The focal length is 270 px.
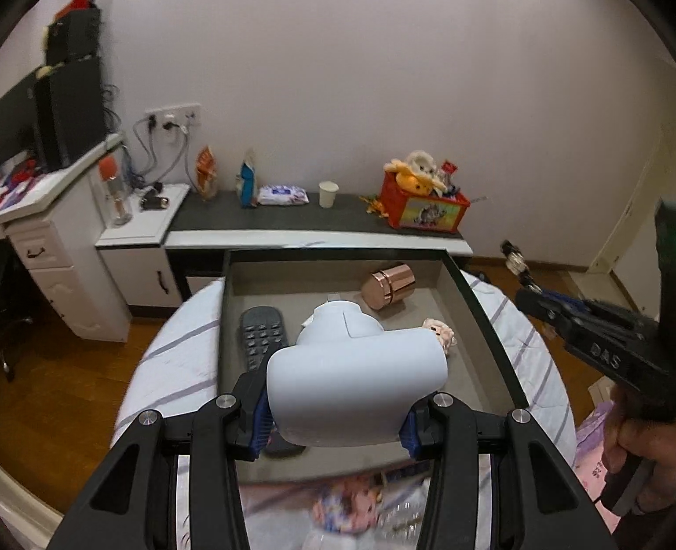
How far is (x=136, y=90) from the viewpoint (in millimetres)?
647

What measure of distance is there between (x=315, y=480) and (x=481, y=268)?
1.81 metres

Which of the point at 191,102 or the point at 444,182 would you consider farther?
the point at 444,182

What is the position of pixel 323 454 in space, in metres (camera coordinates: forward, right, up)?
(0.201, -0.012, -0.158)

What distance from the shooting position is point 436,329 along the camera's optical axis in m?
0.26

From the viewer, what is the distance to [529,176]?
1212mm

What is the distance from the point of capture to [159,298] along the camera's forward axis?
0.94m

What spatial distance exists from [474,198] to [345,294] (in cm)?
128.3

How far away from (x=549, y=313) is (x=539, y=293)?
0.96 inches

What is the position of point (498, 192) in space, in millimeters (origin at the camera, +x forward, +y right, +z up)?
(1279, 897, 462)

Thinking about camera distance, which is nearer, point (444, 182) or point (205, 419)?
point (205, 419)

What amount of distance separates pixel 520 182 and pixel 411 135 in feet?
2.54

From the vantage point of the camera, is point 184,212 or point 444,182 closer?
point 184,212

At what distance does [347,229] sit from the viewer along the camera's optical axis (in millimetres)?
984

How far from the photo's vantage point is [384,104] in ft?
2.99

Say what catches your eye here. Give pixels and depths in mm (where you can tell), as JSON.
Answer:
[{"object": "grey-lined tray", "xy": [483, 323], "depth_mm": 277}, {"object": "small pale figurine", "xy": [441, 333]}, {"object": "white plug-in charger", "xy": [358, 388], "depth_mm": 76}, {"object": "copper-coloured cylinder", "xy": [389, 286], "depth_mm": 306}, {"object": "striped bed", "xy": [179, 372], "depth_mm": 228}]

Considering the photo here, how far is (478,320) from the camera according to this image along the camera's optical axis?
11.23 inches

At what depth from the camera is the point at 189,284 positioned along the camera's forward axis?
919mm
